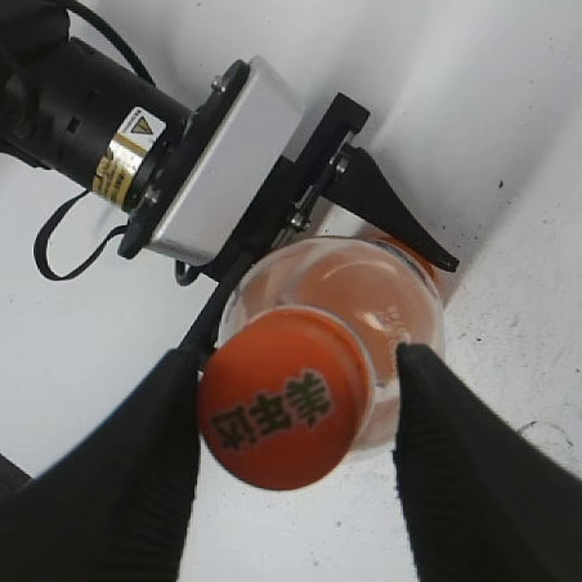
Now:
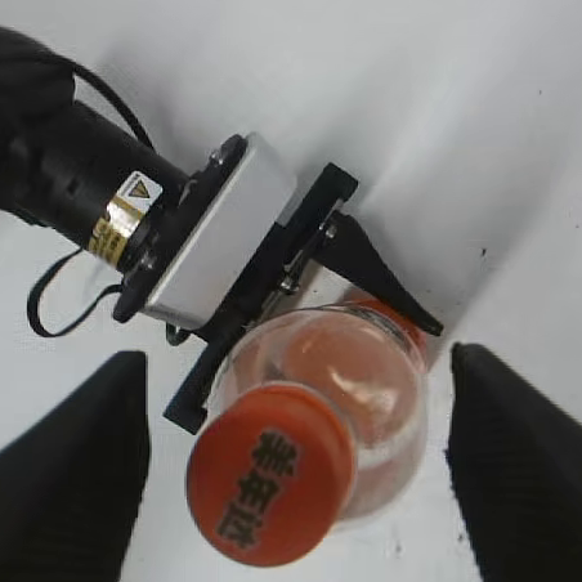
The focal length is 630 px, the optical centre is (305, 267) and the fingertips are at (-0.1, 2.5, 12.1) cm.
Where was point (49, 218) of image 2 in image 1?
[52, 159]
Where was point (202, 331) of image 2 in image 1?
[211, 268]
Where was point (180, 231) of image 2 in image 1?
[185, 163]
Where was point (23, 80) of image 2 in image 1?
[15, 16]
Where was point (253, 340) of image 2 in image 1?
[262, 269]
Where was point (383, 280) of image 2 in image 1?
[396, 215]
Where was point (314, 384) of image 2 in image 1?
[329, 309]
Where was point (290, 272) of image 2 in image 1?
[300, 208]
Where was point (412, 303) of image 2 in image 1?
[427, 239]
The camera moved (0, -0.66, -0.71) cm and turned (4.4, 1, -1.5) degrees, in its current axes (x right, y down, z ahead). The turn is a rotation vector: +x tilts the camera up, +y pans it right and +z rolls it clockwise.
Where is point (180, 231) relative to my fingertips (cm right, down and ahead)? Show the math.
Match in image 1: (185, 163)
Lens distortion: small
Corrected for the turn = (185, 163) rotated by (-4.4, -1, 1.5) degrees = (177, 209)
Disparity in y = 209 - 231 = -22 px
Pixels from centre = 209 - 267 = -58 px
Depth = (focal length · move down - pixels from centre · move ahead) / disparity = (630 · (-0.66) - (-58) · (-0.71)) / (-22) = (-415.8 - 41.18) / (-22) = -456.98 / (-22) = 20.8 cm
Right of the camera = (x - centre x) · depth / focal length = (180 - 305) · 20.8 / 630 = -4.1 cm
Down from the camera = (y - centre y) · depth / focal length = (231 - 267) · 20.8 / 630 = -1.2 cm
From the fingertips = (right, down, depth) - fingertips = (-4.1, -1.2, 20.8) - (-0.1, 2.5, 12.1) = (-4.0, -3.7, 8.7) cm
Between the fingers? no
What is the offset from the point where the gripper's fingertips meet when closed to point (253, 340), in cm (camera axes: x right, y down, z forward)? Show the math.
Match in image 1: (262, 269)
Lens distortion: small
Corrected for the turn = (262, 269) rotated by (-4.4, -1, 1.5) degrees = (250, 316)
Disparity in y = 316 - 340 = -24 px
Pixels from centre = 316 - 267 = 49 px
Depth = (focal length · move down - pixels from centre · move ahead) / disparity = (630 · (-0.66) - 49 · (-0.71)) / (-24) = (-415.8 - (-34.79)) / (-24) = -381.01 / (-24) = 15.9 cm
Right of the camera = (x - centre x) · depth / focal length = (253 - 305) · 15.9 / 630 = -1.3 cm
Down from the camera = (y - centre y) · depth / focal length = (340 - 267) · 15.9 / 630 = 1.8 cm
From the fingertips = (right, down, depth) - fingertips = (-1.3, 1.8, 15.9) - (-0.1, 2.5, 12.1) = (-1.2, -0.7, 3.8) cm
Between the fingers? no
